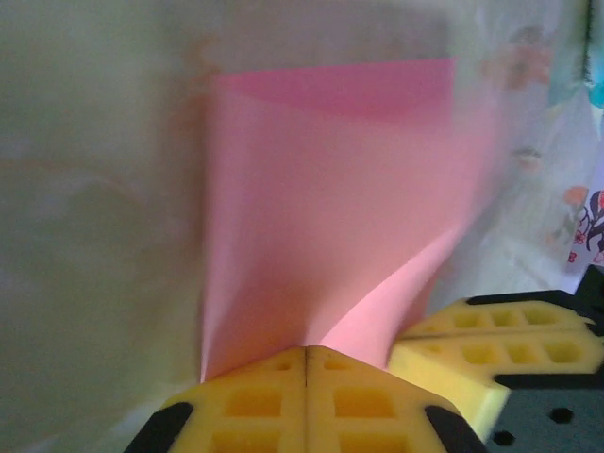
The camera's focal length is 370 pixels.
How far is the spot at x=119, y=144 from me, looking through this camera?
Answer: roughly 0.052 m
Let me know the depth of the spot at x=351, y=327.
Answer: roughly 0.111 m
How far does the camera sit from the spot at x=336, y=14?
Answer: roughly 0.075 m
